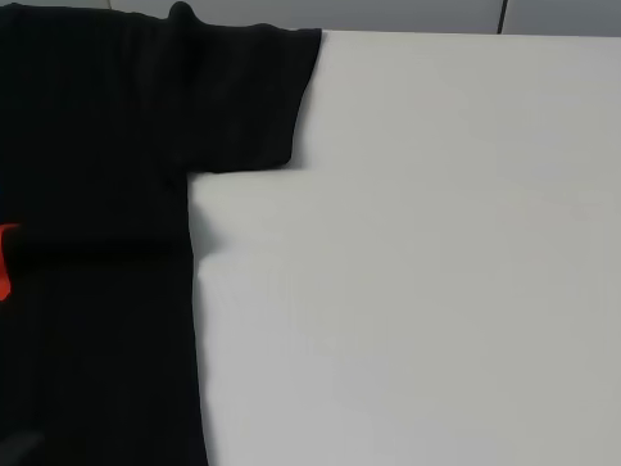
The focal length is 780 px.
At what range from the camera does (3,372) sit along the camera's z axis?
0.43 metres

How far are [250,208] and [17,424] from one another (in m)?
0.19

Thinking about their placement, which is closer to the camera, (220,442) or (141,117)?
(220,442)

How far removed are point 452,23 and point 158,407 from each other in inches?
18.79

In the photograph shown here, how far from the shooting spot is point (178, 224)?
0.50m

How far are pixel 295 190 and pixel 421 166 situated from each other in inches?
3.59

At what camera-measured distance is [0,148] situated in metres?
0.54

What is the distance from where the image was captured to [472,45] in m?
0.64

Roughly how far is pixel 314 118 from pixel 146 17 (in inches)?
6.75

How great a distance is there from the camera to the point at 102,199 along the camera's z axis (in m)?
0.51

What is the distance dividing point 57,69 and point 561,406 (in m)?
0.43

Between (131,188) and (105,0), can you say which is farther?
(105,0)

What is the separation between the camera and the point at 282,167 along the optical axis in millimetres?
542

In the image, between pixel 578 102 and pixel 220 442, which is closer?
pixel 220 442

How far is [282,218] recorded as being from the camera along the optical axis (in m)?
0.51

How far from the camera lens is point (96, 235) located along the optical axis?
1.616 ft

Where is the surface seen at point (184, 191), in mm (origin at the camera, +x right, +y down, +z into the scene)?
(-84, -27, 523)

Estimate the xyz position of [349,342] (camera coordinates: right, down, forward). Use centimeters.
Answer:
(2.3, 6.3, 45.1)

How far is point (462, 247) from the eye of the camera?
49.9 cm

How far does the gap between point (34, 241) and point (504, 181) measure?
1.017ft

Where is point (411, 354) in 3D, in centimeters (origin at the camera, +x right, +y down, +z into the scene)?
(5.8, 7.0, 44.6)
